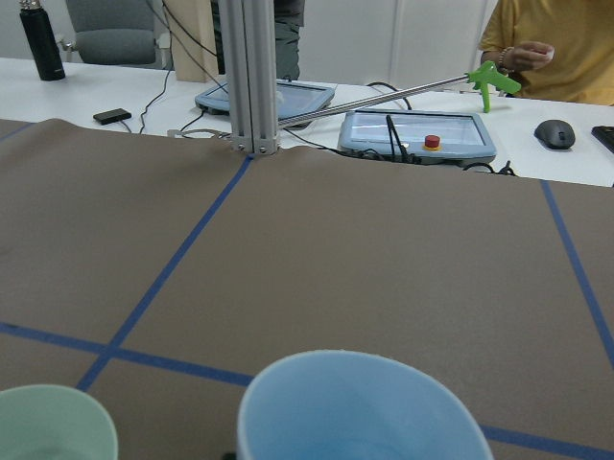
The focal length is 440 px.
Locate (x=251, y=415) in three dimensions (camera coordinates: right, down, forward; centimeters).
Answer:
(-2.0, 6.8, 16.1)

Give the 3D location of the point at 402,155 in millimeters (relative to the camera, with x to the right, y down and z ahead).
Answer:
(159, -122, 740)

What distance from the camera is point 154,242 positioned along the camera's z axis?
0.469 metres

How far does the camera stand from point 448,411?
0.580 feet

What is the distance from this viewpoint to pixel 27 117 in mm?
1035

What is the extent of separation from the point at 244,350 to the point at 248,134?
36.4 centimetres

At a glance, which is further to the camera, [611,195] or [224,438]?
[611,195]

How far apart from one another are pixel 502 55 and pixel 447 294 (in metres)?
1.211

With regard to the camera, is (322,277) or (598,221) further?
(598,221)

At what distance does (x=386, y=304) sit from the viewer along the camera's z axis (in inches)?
15.81

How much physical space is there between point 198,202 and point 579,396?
1.396 ft

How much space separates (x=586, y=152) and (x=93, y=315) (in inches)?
37.58

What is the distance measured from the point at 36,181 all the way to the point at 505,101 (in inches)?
42.95

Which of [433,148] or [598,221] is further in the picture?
[433,148]

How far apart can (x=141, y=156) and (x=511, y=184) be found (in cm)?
51.8

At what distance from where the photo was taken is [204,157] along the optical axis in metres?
0.638

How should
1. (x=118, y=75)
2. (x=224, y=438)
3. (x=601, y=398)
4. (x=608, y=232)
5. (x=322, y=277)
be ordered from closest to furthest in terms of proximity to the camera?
(x=224, y=438)
(x=601, y=398)
(x=322, y=277)
(x=608, y=232)
(x=118, y=75)

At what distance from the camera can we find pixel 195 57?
4.013 ft

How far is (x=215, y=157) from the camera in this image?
0.639m

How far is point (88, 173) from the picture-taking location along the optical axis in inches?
23.34

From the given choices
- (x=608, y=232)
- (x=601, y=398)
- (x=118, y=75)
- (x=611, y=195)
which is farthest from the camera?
(x=118, y=75)

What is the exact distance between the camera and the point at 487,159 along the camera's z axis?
0.842 m

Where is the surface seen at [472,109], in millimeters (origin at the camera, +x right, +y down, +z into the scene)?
(411, -296, 1102)
